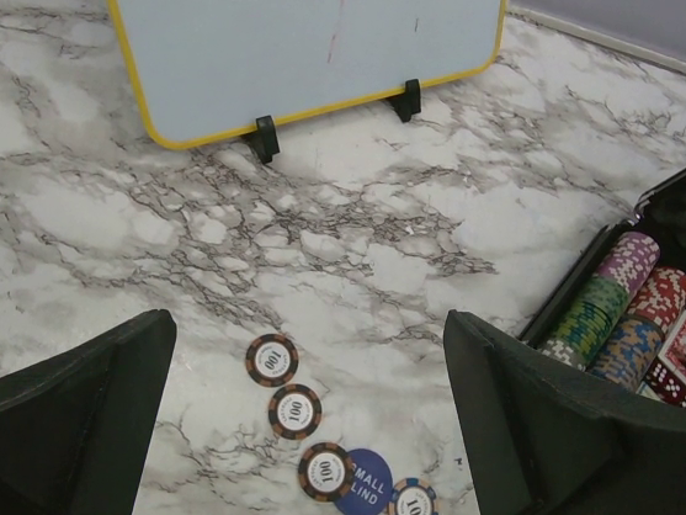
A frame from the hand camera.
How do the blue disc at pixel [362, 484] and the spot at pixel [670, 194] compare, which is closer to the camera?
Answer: blue disc at pixel [362, 484]
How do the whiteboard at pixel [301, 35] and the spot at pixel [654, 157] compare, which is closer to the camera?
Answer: whiteboard at pixel [301, 35]
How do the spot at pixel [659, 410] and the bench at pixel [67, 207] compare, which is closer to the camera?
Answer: spot at pixel [659, 410]
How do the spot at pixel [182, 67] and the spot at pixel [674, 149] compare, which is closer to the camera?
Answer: spot at pixel [182, 67]
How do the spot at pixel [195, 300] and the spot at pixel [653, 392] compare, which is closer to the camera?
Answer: spot at pixel [195, 300]
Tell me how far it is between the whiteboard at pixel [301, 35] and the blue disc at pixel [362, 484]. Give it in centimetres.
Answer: 34.5
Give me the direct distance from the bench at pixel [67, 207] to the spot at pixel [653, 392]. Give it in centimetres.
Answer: 50.4
